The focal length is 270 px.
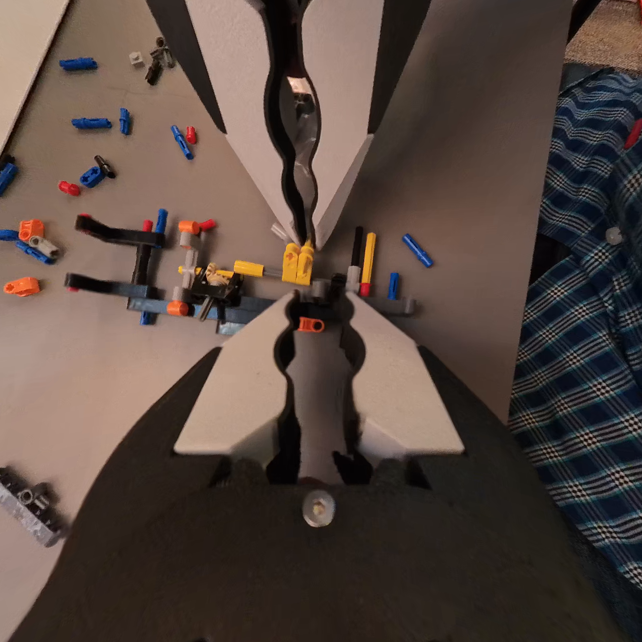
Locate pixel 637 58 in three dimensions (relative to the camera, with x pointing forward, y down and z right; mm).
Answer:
(954, -929, 1122)

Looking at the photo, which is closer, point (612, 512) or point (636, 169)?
point (636, 169)

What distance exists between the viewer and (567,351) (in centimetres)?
16.8

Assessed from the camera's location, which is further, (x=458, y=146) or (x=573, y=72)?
(x=573, y=72)

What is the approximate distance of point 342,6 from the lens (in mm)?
80

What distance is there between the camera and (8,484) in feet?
0.50

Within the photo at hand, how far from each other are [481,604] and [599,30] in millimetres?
1742

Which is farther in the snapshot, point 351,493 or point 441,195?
point 441,195

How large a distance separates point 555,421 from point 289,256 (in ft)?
0.61

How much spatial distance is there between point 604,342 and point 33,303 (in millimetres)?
347

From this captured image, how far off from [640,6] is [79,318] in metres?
1.90

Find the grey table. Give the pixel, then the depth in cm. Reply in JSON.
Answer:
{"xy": [451, 174], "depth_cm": 17.1}

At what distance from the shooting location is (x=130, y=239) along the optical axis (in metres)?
0.16

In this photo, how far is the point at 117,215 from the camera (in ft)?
0.58

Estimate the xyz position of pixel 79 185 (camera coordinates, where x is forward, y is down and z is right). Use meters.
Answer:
(0.181, -0.091, -0.162)

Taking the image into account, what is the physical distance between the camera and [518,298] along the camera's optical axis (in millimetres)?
159

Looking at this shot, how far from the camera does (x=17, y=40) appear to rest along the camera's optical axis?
194 millimetres

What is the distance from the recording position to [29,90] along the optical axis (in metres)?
0.19
